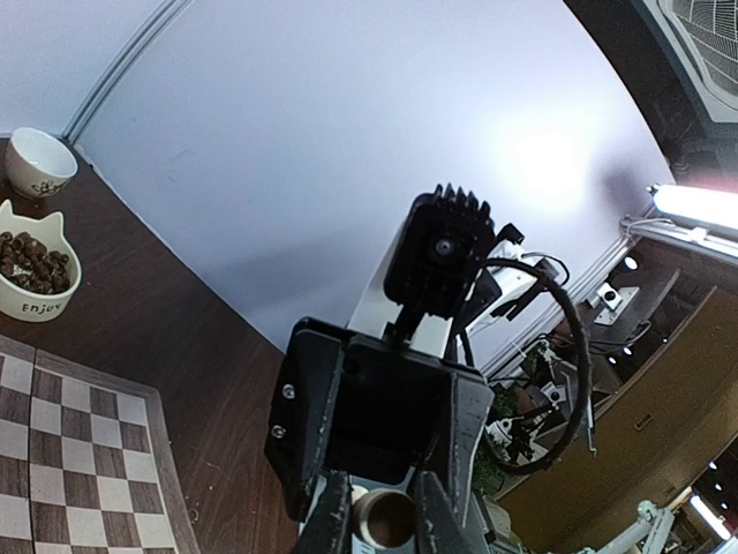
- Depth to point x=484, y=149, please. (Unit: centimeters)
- 69.8cm
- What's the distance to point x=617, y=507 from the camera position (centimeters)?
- 205.5cm
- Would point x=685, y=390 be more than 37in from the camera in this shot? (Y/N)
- Y
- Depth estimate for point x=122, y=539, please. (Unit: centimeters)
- 20.6cm
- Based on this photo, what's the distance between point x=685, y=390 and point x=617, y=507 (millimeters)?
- 944mm
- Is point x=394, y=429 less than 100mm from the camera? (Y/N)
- N
